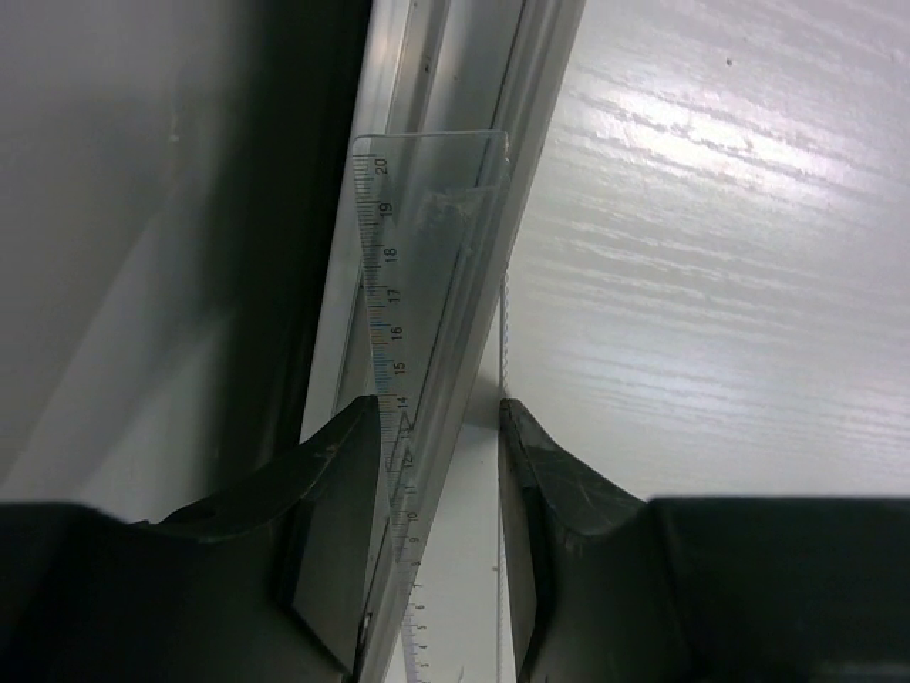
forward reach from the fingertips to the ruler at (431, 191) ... 3 cm
